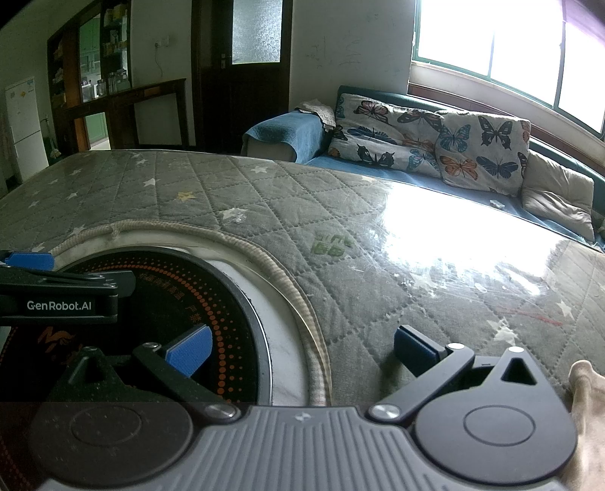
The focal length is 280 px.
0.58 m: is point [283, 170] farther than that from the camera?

Nope.

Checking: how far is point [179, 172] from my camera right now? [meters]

0.335 m.

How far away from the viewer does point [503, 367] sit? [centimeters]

6.3 cm.

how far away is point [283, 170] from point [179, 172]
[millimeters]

140 mm.

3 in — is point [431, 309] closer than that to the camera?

Nope.

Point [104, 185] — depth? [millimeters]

311 mm.

